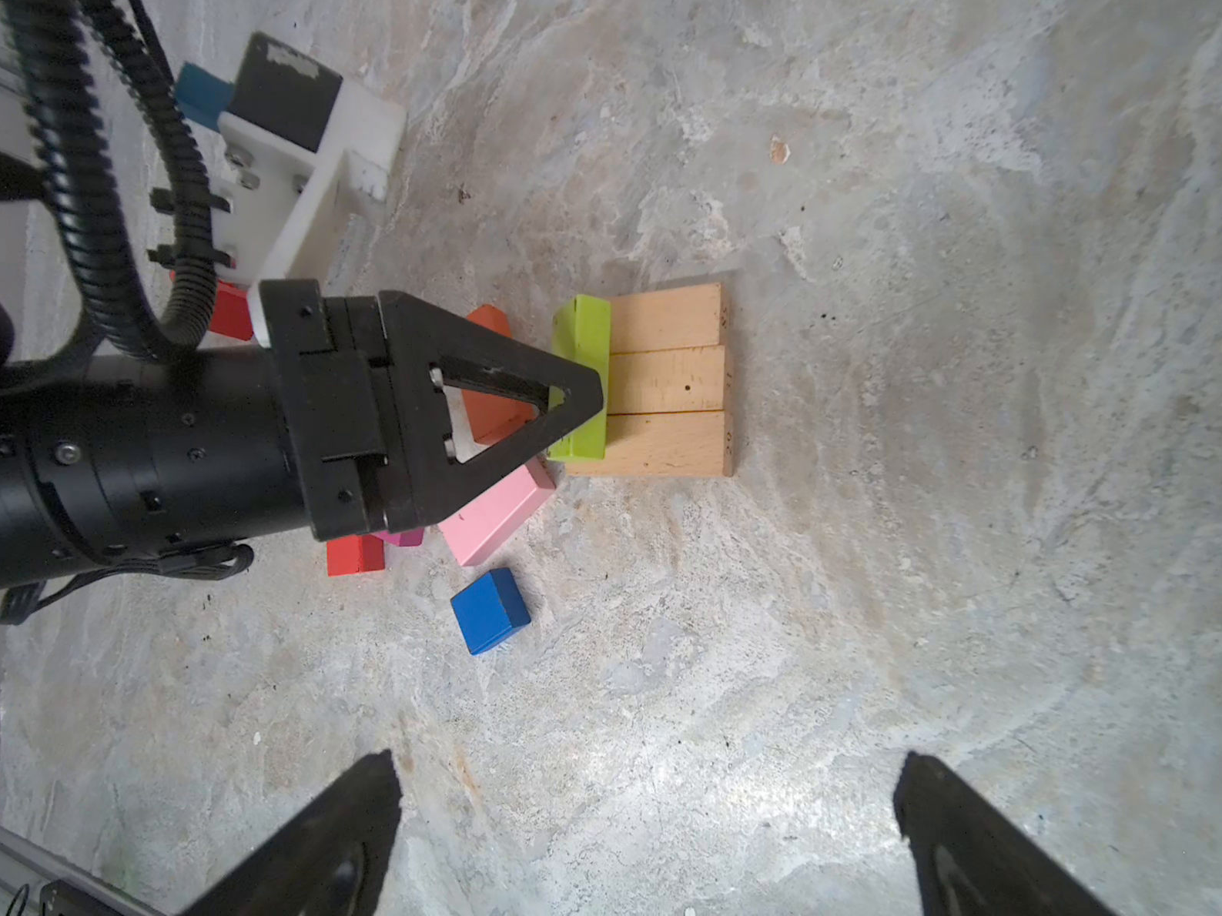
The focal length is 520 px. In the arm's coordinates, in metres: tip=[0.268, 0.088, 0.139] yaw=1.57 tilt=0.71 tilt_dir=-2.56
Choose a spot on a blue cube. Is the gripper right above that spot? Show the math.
Blue cube: at (487, 610)
Where the gripper would land: (774, 654)
Error right in the image: about -0.133 m
Error up in the image: about 0.014 m
Image right, in the arm's axes = (cos(yaw), sin(yaw)) = (cos(1.57), sin(1.57)) = (0.001, 1.000)
Image up, in the arm's axes = (-sin(yaw), cos(yaw)) = (-1.000, 0.001)
Move = error right * image right + error up * image up = -0.133 * (0.001, 1.000) + 0.014 * (-1.000, 0.001) = (-0.014, -0.133) m
Goal = tip + move = (0.268, 0.088) + (-0.014, -0.133) = (0.254, -0.045) m
Length of the move = sqrt((-0.014)^2 + (-0.133)^2) = 0.134 m
Lined up (within 0.02 m)? 0.134 >= 0.02, so no
